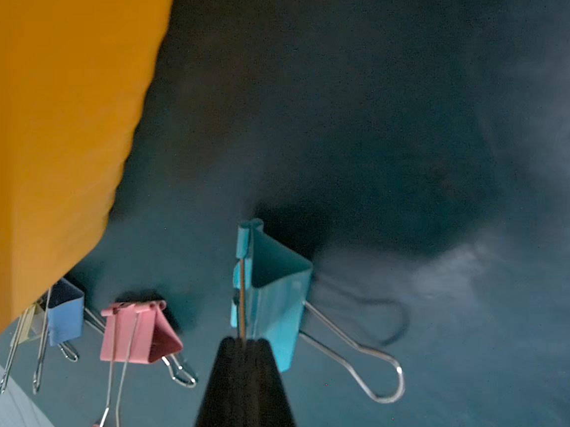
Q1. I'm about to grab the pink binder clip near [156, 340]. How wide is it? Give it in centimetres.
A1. 2.9 cm

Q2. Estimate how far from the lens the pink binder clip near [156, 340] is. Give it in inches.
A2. 7.0 in

